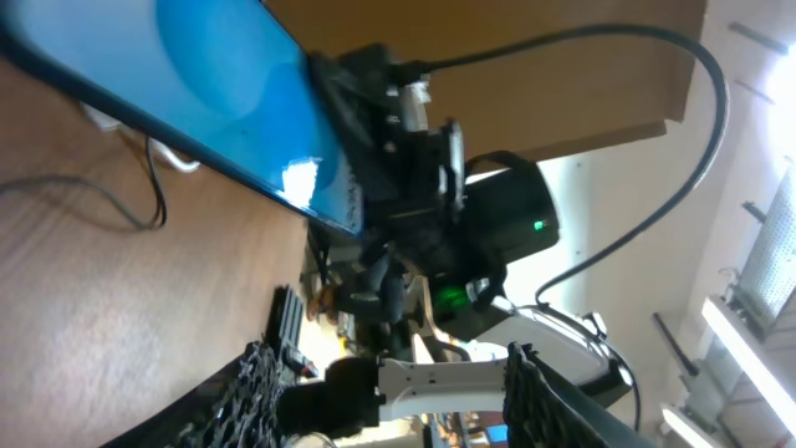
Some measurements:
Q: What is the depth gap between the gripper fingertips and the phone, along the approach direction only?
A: 5.9 cm
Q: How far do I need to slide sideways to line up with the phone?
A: left 6.3 cm
